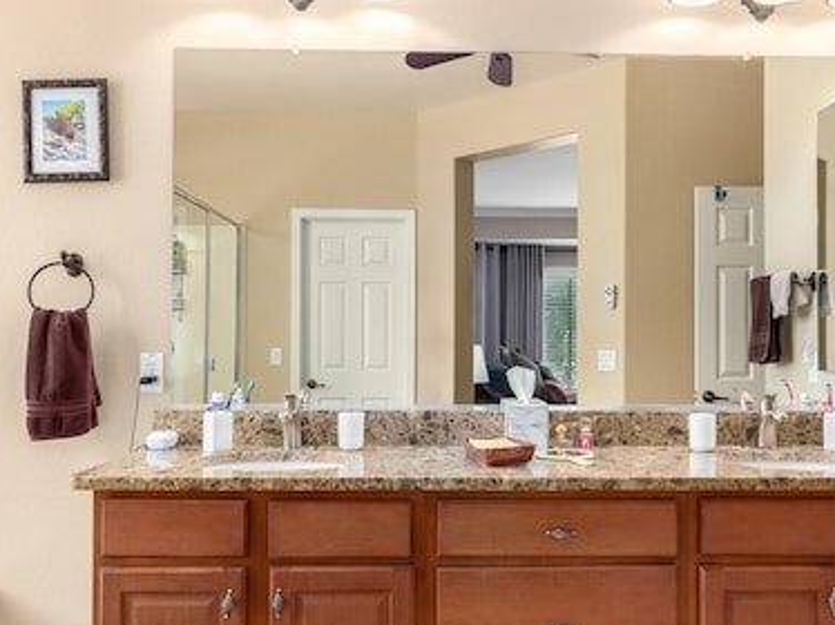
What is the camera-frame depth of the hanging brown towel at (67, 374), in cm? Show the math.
Opposite edges: (61, 310), (60, 439)
Actual size across the view: about 37.7 cm
Size in pixels = sqrt((61 - 60)^2 + (439 - 310)^2) = 129 px
Focal length: about 800 px
Depth = focal length * actual size / size in pixels = 800 * 37.7 / 129 = 233.8 cm
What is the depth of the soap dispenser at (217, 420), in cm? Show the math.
Opposite edges: (217, 392), (217, 454)
Actual size across the view: about 18.2 cm
Size in pixels = 454 - 392 = 62 px
Depth = focal length * actual size / size in pixels = 800 * 18.2 / 62 = 234.8 cm
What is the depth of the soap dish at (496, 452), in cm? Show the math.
Opposite edges: (467, 452), (535, 452)
Actual size across the view: about 18.1 cm
Size in pixels = 535 - 467 = 68 px
Depth = focal length * actual size / size in pixels = 800 * 18.1 / 68 = 212.9 cm
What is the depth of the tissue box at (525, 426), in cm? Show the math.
Opposite edges: (537, 400), (537, 452)
Actual size across the view: about 15.3 cm
Size in pixels = 452 - 400 = 52 px
Depth = focal length * actual size / size in pixels = 800 * 15.3 / 52 = 235.4 cm
